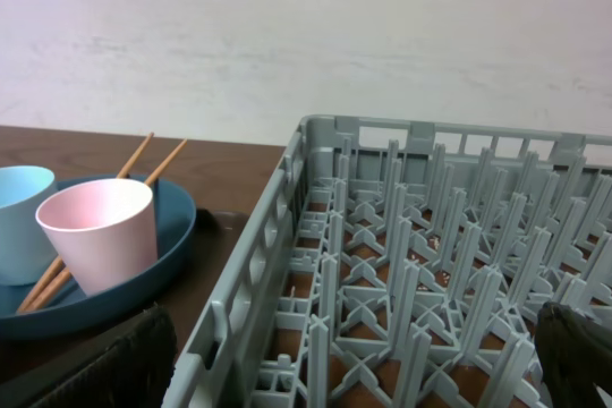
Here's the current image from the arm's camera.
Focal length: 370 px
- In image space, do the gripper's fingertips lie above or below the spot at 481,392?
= Above
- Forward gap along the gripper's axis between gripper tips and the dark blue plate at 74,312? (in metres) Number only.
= 0.122
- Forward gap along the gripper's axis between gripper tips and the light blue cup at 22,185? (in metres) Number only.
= 0.217
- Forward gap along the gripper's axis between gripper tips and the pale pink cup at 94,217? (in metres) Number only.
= 0.197
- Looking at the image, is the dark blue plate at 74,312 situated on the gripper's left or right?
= left
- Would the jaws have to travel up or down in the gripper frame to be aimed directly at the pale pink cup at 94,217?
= down
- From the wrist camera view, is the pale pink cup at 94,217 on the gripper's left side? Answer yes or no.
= Yes
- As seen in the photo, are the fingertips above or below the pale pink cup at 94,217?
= Below
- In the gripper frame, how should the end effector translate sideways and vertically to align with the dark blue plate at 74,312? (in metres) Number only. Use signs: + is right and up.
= (-0.187, -0.101)
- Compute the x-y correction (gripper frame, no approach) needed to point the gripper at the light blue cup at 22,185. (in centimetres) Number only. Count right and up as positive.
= (-28.1, -4.6)
